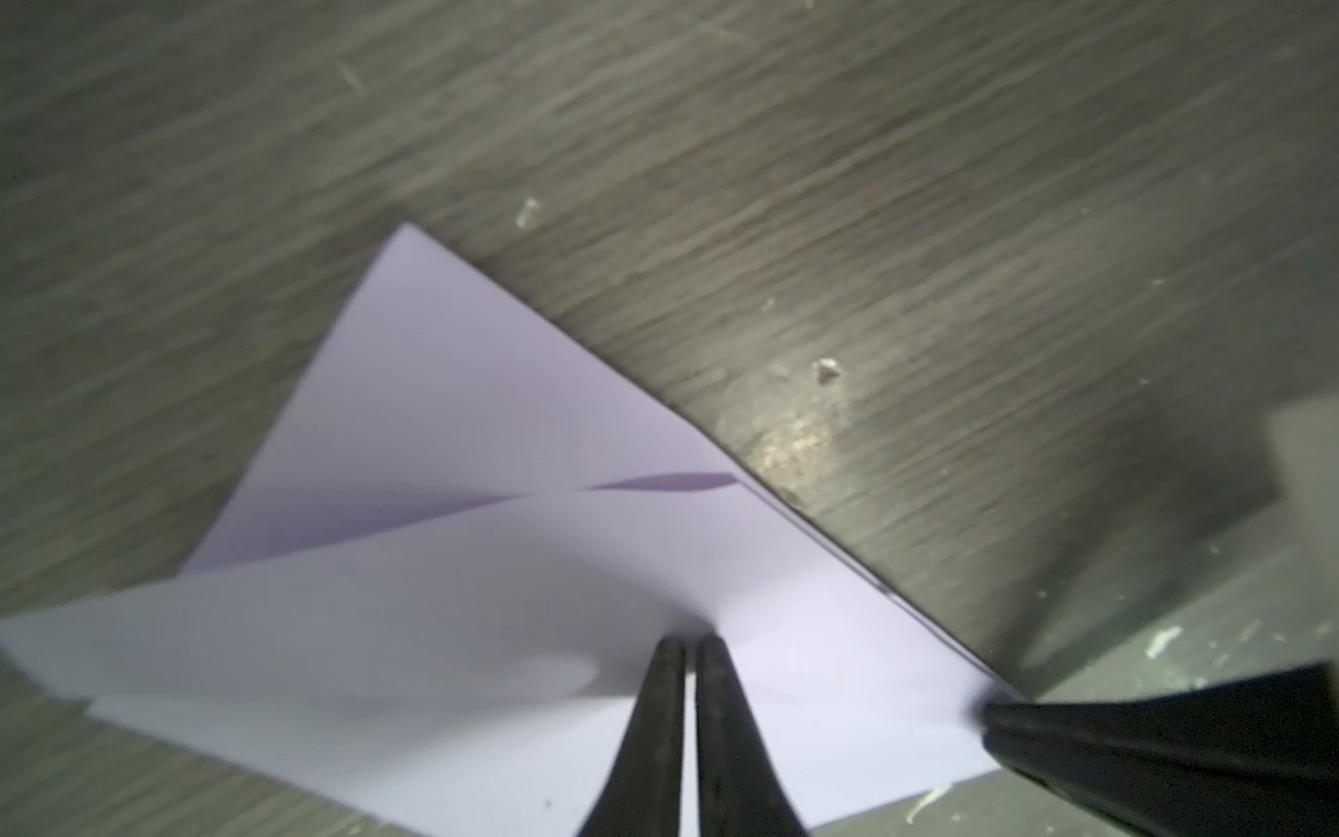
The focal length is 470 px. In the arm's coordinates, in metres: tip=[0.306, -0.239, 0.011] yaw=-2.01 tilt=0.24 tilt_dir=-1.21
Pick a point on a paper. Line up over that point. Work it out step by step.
Paper: pixel (481, 521)
Spot straight below the gripper: (678, 662)
Error right in the picture ≈ -0.033 m
Error up in the picture ≈ 0.035 m
Picture right, in the arm's axes = (cos(yaw), sin(yaw)) = (cos(-2.01), sin(-2.01)) = (-0.425, -0.905)
Picture up, in the arm's axes = (-sin(yaw), cos(yaw)) = (0.905, -0.425)
Move = error right · picture right + error up · picture up = -0.033 · (-0.425, -0.905) + 0.035 · (0.905, -0.425) = (0.046, 0.015) m
Target = tip + move = (0.306, -0.239) + (0.046, 0.015) = (0.352, -0.224) m
Length of the move = √(0.046² + 0.015²) = 0.048 m
Lined up before the move (within 0.02 m)? 0.048 ≥ 0.02, so no
